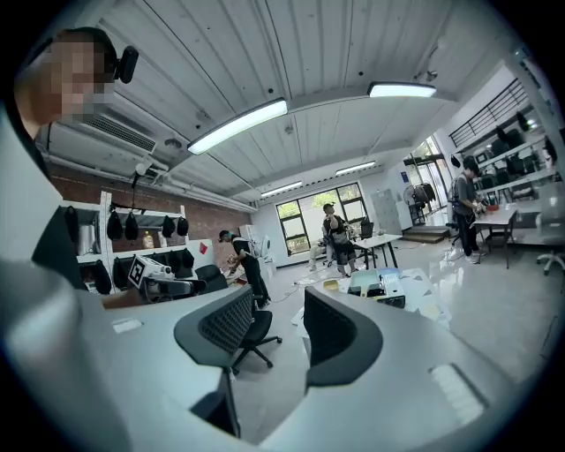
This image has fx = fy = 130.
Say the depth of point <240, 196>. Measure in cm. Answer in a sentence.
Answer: The range from the camera to point <240, 196> is 419.5 cm.
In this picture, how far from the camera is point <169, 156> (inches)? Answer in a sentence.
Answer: The z-distance from the camera to point <169, 156> is 63.1 in.
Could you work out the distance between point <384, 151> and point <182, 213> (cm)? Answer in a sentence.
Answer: The 3D distance between point <384, 151> and point <182, 213> comes to 450.9 cm.
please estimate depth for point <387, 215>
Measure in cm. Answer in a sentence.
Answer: Point <387, 215> has a depth from the camera of 390.8 cm.
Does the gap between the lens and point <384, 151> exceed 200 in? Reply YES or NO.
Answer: NO
